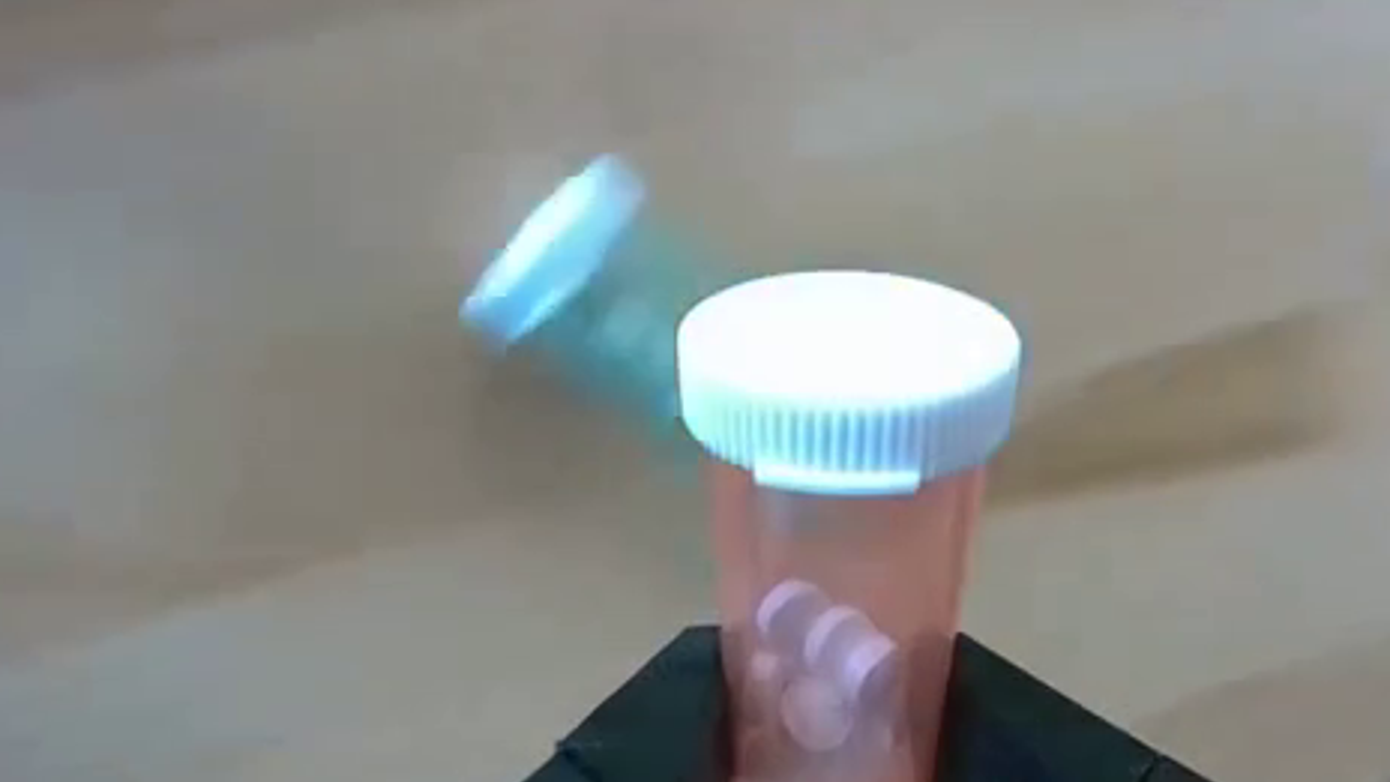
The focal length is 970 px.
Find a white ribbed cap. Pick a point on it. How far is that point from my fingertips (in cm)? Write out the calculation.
Where the fingertips would meet: pixel (842, 678), depth ≈ 11.0 cm
White ribbed cap: pixel (849, 367), depth ≈ 7.5 cm
Ahead = object depth - fingertip depth = 7.5 - 11.0 = -3.5 cm
Right of the fingertips ≈ -0.3 cm
Down from the fingertips ≈ -3.0 cm
Straight-line distance = √(ahead² + right² + down²) = √((-3.5)² + (-0.3)² + (-3.0)²) = 4.6 cm
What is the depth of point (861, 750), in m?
0.089
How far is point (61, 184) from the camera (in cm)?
13.5
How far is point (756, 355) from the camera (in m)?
0.077
